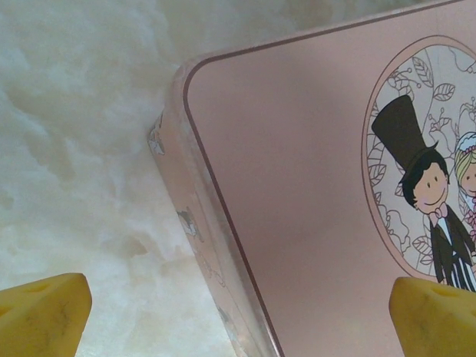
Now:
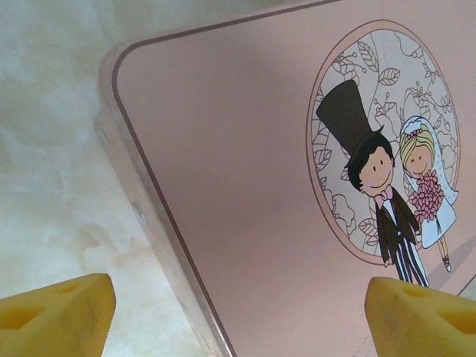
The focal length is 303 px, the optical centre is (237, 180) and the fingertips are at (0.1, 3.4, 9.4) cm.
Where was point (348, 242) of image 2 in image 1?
[402, 260]
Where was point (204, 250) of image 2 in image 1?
[262, 261]
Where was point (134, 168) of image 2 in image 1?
[199, 177]
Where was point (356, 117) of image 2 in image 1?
[411, 133]
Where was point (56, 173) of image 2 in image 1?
[110, 182]
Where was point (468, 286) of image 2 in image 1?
out of view
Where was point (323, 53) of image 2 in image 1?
[378, 68]
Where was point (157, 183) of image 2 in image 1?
[220, 193]
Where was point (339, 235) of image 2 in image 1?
[393, 252]
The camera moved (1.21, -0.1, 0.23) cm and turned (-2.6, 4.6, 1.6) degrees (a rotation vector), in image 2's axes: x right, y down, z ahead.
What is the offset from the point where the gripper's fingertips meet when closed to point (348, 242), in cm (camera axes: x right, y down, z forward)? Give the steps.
Match in image 1: (402, 260)
Lens distortion: small, but the parallax is too slight for a reliable depth
Estimated depth ~ 13.4 cm
Right of the camera = (x - centre x) * depth / focal length = (348 - 237) * 13.4 / 303 = 4.9 cm
Down from the camera = (y - centre y) * depth / focal length = (242 - 180) * 13.4 / 303 = 2.7 cm
From the fingertips = (right, down, depth) - fingertips = (4.9, 2.7, 13.4) - (0.1, 3.4, 9.4) = (4.8, -0.7, 4.0) cm
Between the fingers? no
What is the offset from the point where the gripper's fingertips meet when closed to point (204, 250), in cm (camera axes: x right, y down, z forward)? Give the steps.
Match in image 1: (262, 261)
Lens distortion: small
Without the rotation = (262, 261) rotated by (2.6, -4.6, -1.6) degrees = (240, 246)
Parallax in x = 240 - 204 = 36 px
Pixels from centre = 240 - 237 = 3 px
Depth = (focal length * move right - pixels from centre * move ahead) / parallax = (303 * 1.21 - 3 * 0.23) / 36 = (366.63 - 0.69) / 36 = 365.94 / 36 = 10.2 cm
Right of the camera = (x - centre x) * depth / focal length = (204 - 237) * 10.2 / 303 = -1.1 cm
Down from the camera = (y - centre y) * depth / focal length = (250 - 180) * 10.2 / 303 = 2.4 cm
From the fingertips = (right, down, depth) - fingertips = (-1.1, 2.4, 10.2) - (0.1, 3.4, 9.4) = (-1.2, -1.0, 0.8) cm
Between the fingers? maybe
